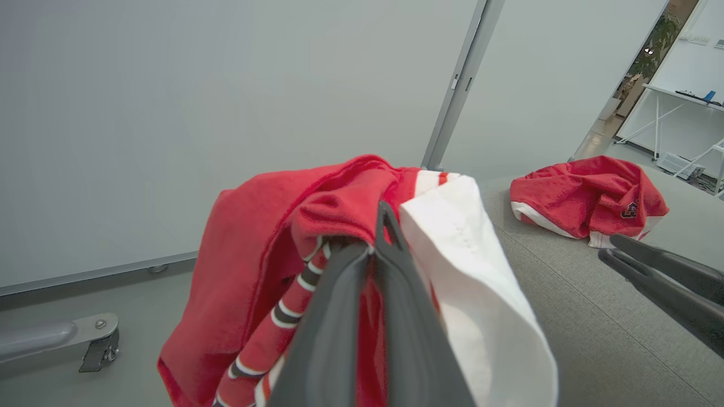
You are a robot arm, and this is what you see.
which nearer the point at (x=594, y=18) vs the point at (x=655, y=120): point at (x=594, y=18)
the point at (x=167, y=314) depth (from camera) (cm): 54
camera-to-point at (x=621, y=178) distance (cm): 40
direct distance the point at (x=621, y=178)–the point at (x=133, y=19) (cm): 71
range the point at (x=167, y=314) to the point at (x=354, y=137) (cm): 53
